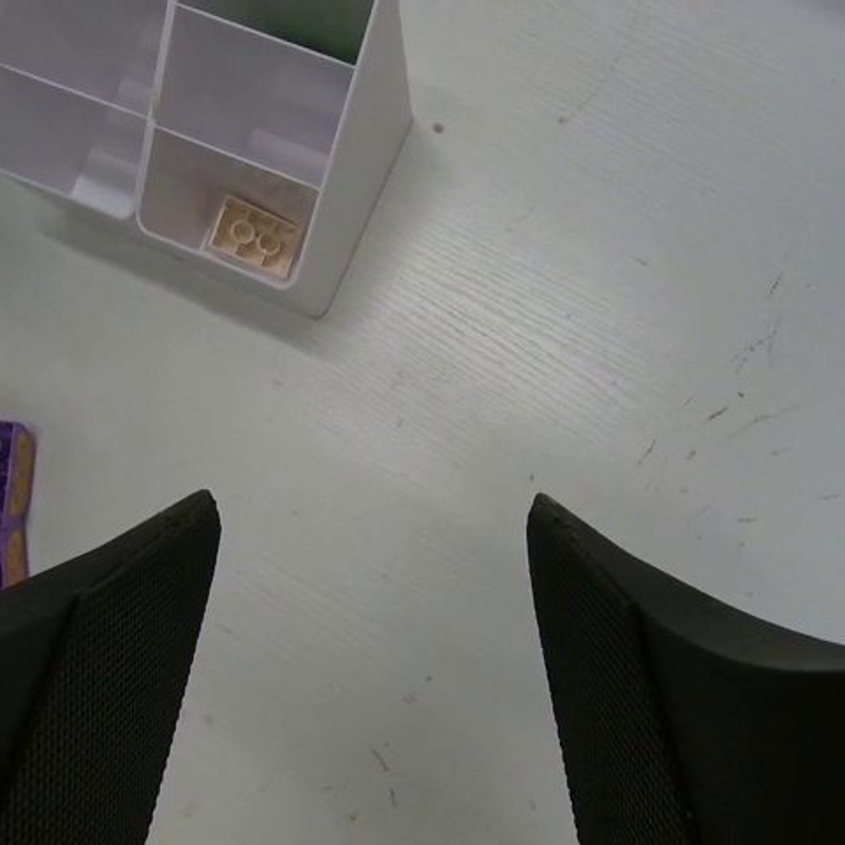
Along where the gripper points, the separation between its tips and the small tan plastic brick is twenty-five centimetres.
Relative to the jaws, the side-to-side position of the small tan plastic brick is eight centimetres to the left.
